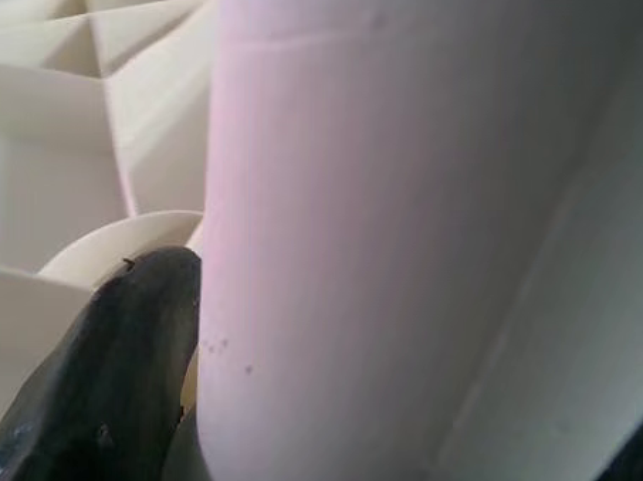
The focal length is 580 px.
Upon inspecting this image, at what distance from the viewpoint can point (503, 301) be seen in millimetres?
52

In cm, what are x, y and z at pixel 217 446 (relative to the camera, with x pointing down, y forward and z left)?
(2.2, 6.1, 1.1)

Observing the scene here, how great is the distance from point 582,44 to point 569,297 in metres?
0.022

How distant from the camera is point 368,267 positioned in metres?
0.054

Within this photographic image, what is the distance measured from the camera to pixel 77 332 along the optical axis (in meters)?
0.067

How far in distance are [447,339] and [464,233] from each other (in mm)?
11

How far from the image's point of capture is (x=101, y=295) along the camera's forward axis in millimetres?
72

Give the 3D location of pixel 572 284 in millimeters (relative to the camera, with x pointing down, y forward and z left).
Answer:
(4, 52, -22)

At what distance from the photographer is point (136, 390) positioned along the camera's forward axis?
63 millimetres

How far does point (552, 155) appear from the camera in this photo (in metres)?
0.047

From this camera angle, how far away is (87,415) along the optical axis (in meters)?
0.058

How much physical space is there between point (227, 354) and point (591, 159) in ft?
0.121

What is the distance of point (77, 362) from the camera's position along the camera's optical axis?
62 mm
